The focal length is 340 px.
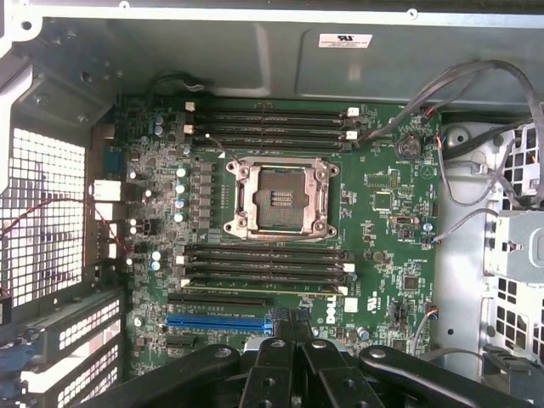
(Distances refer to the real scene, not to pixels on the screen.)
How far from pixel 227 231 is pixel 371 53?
0.611 ft

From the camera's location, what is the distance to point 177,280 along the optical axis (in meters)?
0.312

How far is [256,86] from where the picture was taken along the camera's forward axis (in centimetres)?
29.1

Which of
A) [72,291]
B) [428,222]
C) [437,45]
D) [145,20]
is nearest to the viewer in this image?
[145,20]

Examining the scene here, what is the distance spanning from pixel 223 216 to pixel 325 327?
14.0 cm

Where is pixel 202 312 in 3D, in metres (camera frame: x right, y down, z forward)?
(-0.064, 0.097, 0.312)

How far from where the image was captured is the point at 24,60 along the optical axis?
0.175 m

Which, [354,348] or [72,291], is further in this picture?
[354,348]

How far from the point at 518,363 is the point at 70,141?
389mm

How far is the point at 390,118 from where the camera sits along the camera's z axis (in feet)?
0.996

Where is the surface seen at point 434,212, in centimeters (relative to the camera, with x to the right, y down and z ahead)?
(14.9, 0.3, 30.4)

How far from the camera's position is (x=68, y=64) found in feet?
0.669

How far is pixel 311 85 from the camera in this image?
27.6 centimetres

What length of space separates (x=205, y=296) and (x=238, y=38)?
8.53 inches

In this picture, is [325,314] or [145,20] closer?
[145,20]

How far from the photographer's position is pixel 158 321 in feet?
1.029

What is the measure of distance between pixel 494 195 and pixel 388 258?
0.119 meters

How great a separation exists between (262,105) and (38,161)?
0.597 feet

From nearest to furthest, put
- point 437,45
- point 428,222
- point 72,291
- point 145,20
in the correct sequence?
point 145,20
point 437,45
point 72,291
point 428,222

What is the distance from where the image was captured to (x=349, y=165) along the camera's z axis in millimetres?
307

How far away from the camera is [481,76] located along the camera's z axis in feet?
0.793

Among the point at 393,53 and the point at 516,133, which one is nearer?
the point at 393,53

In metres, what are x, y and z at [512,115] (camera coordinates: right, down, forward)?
(0.229, -0.088, 0.314)
